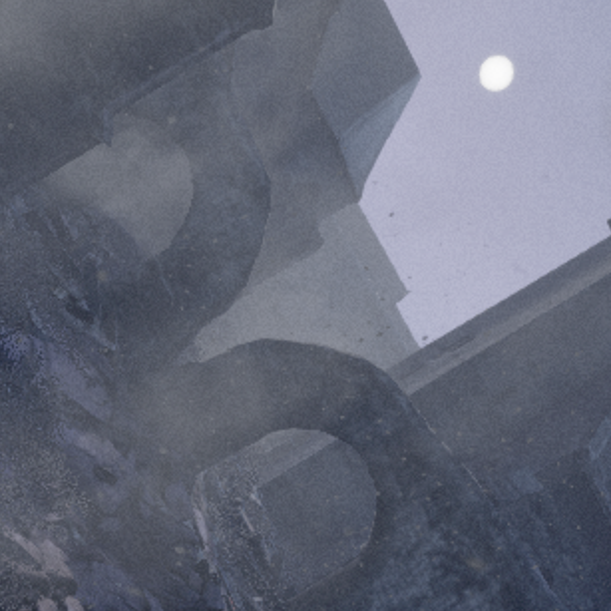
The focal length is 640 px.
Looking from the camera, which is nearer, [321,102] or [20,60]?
[20,60]

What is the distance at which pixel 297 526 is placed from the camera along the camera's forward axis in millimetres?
16559

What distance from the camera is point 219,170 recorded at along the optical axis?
1133 cm

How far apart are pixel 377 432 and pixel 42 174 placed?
6.30m

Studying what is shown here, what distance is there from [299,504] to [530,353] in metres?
7.35

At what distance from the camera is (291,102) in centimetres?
2168

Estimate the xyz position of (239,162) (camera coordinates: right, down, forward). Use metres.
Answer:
(-1.13, -2.51, 11.36)

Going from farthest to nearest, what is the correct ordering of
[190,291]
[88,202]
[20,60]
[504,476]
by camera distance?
[504,476], [88,202], [190,291], [20,60]

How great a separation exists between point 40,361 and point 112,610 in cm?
328

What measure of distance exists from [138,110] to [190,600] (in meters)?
8.24

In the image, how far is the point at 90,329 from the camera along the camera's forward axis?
994cm

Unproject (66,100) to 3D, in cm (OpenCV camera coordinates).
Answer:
(-307, -264, 845)

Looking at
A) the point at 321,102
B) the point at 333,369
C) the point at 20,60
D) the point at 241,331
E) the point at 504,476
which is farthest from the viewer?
the point at 241,331

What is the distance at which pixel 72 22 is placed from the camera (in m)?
8.38

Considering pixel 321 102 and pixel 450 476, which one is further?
pixel 321 102

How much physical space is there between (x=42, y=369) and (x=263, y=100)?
15804mm

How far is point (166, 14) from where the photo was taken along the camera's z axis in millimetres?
8436

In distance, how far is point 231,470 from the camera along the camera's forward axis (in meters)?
14.5

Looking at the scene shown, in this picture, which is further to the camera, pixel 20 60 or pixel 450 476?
pixel 450 476

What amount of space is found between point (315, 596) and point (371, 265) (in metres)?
45.2

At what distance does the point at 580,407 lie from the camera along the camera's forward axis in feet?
53.8

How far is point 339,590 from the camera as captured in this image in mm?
10486

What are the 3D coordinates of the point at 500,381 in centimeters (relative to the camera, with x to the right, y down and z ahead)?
(529, 205, 1688)
